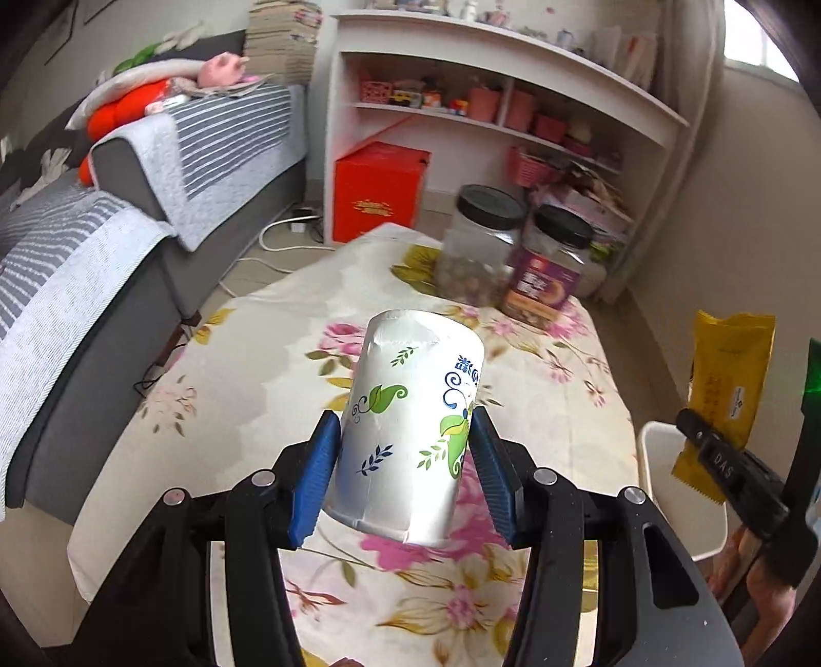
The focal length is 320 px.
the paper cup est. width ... 4.3 centimeters
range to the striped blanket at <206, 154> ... 51.5 centimeters
